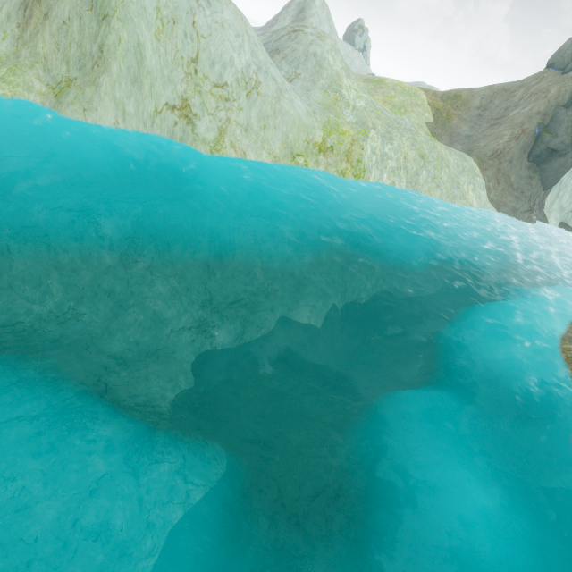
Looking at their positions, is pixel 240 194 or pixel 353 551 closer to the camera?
pixel 353 551

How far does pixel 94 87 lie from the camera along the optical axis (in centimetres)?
1611

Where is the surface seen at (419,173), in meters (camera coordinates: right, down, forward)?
(13.02, -10.93, 27.86)

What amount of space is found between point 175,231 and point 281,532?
14.9 meters

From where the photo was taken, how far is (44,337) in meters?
13.2

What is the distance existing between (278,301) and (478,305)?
15.9m

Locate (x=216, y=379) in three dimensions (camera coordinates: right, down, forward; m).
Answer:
(-3.89, 5.24, 16.05)

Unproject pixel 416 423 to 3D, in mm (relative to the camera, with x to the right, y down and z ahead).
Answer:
(5372, 5629, 11734)

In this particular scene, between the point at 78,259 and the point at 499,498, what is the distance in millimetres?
20152

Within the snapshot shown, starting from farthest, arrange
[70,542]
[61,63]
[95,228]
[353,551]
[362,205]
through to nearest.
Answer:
[362,205], [61,63], [95,228], [353,551], [70,542]

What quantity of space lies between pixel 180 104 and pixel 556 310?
2811 cm

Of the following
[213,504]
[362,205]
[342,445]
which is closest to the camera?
[213,504]

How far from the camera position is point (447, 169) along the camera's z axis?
29.2 metres

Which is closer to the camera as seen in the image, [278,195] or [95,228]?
[95,228]

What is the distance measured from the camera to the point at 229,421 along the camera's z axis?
13977 mm

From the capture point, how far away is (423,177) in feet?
92.0

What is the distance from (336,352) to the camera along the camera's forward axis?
72.1 ft

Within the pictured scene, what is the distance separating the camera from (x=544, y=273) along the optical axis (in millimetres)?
35250

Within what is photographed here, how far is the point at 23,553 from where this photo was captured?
241 inches

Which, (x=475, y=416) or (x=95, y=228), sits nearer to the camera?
(x=475, y=416)

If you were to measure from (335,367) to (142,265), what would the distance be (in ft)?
48.6

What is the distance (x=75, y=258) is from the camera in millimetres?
14758

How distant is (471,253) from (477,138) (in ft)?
57.6
